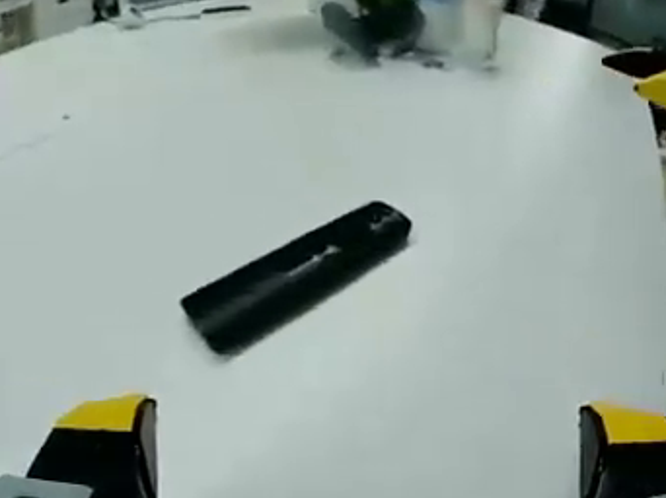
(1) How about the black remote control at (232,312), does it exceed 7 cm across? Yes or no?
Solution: No
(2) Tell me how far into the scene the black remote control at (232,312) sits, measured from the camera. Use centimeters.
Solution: 19.1 cm
